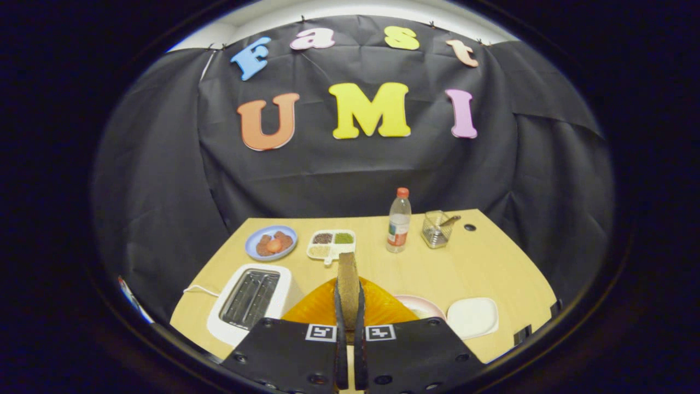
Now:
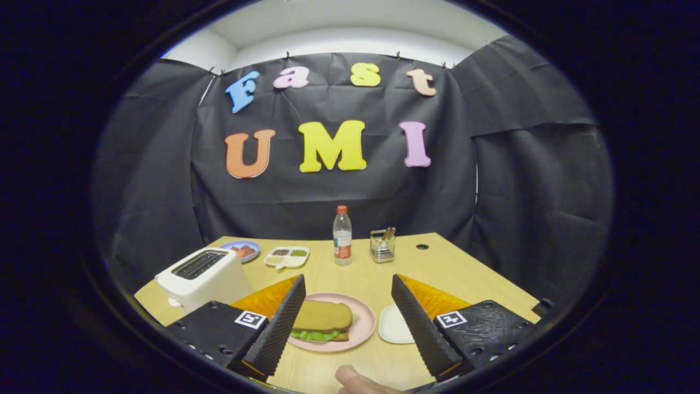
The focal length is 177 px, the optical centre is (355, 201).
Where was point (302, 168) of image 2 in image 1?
[336, 135]
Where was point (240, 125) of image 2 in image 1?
[254, 92]
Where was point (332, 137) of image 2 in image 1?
[371, 99]
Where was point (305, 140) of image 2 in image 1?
[339, 103]
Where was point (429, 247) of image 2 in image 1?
[476, 228]
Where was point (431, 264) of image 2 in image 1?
[482, 249]
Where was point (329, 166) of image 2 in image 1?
[368, 132]
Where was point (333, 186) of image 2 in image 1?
[374, 155]
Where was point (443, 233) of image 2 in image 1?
[482, 209]
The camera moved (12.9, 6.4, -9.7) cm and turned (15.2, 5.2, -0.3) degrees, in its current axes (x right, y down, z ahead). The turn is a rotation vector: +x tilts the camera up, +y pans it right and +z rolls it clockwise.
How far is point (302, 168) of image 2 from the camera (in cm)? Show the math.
Match in image 1: (336, 135)
Lens distortion: too large to triangulate
Depth ≈ 89.2 cm
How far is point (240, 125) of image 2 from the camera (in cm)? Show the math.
Match in image 1: (254, 92)
Lens distortion: too large to triangulate
Depth ≈ 80.8 cm
